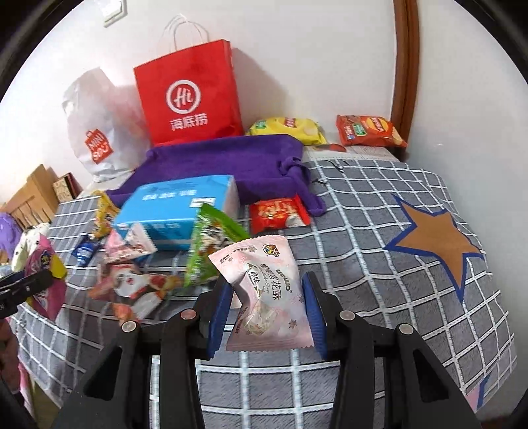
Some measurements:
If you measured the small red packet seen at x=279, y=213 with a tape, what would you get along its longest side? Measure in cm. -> 7.1 cm.
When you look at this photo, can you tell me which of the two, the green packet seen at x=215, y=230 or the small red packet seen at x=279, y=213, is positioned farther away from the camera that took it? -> That's the small red packet.
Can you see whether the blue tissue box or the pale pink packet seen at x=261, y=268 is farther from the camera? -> That's the blue tissue box.
